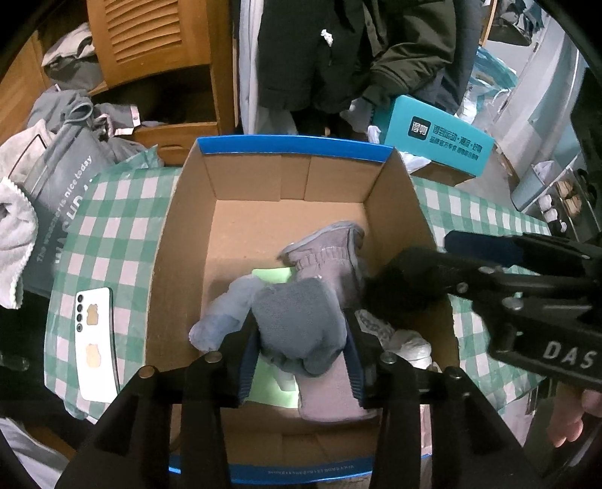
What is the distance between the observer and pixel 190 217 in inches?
8.47

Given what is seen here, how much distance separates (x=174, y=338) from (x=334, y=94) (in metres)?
0.541

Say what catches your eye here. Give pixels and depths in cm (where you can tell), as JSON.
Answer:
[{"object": "light blue sock", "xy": [230, 312], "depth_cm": 20.0}, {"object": "white phone", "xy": [94, 339]}, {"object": "rolled grey sock", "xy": [297, 324], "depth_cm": 10.5}, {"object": "teal carton", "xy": [437, 139], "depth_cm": 43.3}, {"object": "open cardboard box", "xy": [245, 181], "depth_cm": 27.7}, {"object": "grey bag", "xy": [64, 196]}]

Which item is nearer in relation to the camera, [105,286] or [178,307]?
[178,307]

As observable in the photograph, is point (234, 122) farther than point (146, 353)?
Yes

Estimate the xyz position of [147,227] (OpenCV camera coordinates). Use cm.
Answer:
(-22.3, -3.8, 28.4)

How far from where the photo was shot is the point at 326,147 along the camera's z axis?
0.757ft

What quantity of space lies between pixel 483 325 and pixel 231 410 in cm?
37.5

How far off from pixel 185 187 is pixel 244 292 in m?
0.118

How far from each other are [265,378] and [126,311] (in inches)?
7.90

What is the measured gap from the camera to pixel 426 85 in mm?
372

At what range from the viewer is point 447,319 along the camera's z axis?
151mm

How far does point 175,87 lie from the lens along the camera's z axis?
2.092ft

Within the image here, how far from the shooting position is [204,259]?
0.860 ft

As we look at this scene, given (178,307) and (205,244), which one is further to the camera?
(205,244)

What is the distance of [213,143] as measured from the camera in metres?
0.218

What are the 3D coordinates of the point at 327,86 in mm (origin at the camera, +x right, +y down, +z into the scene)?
(62, -375, 417)

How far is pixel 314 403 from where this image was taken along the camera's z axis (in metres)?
0.191
